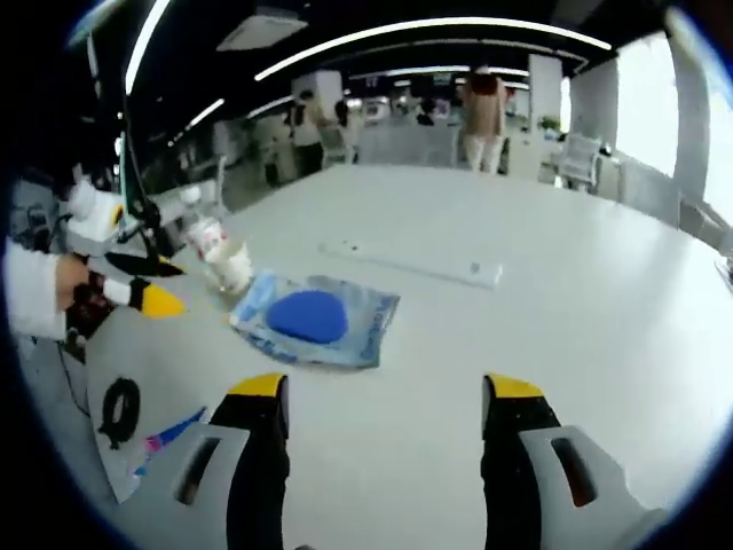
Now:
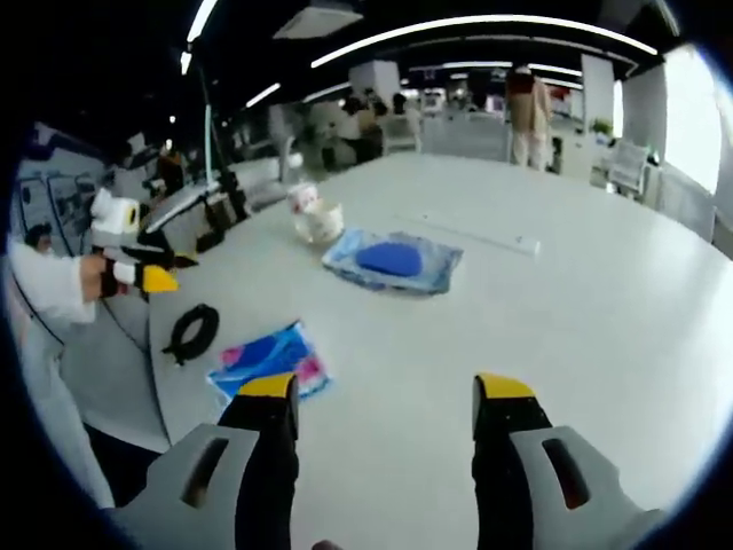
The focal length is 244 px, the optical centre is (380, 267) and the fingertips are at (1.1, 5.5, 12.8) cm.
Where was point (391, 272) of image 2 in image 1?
[306, 337]
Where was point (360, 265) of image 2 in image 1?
[271, 327]
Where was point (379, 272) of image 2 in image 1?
[293, 337]
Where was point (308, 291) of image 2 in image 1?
[217, 363]
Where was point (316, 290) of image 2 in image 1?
[225, 362]
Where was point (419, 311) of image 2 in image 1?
[345, 389]
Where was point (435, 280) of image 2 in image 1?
[364, 346]
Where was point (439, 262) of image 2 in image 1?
[368, 318]
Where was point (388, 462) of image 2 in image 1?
out of view
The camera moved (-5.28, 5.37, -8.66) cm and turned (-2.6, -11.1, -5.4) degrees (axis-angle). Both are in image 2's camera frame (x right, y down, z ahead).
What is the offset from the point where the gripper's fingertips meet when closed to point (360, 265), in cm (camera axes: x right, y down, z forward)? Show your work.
In image 1: (271, 327)
Lens distortion: too large to triangulate
Estimated depth ≈ 38.0 cm
Right of the camera = (x − centre x) × depth ÷ focal length = (360 − 380) × 38.0 ÷ 244 = -3.1 cm
Down from the camera = (y − centre y) × depth ÷ focal length = (265 − 267) × 38.0 ÷ 244 = -0.3 cm
Offset = (right, down, depth) − fingertips = (-3.1, -0.3, 38.0) − (1.1, 5.5, 12.8) = (-4.2, -5.8, 25.2) cm
Is that point where the fingertips would close? no
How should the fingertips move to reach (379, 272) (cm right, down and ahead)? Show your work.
In image 1: (293, 337)
Lens distortion: too large to triangulate
Estimated depth ≈ 36.2 cm
Right of the camera = (x − centre x) × depth ÷ focal length = (379 − 380) × 36.2 ÷ 244 = -0.1 cm
Down from the camera = (y − centre y) × depth ÷ focal length = (272 − 267) × 36.2 ÷ 244 = 0.7 cm
Offset = (right, down, depth) − fingertips = (-0.1, 0.7, 36.2) − (1.1, 5.5, 12.8) = (-1.2, -4.8, 23.4) cm
Is that point where the fingertips would close? no
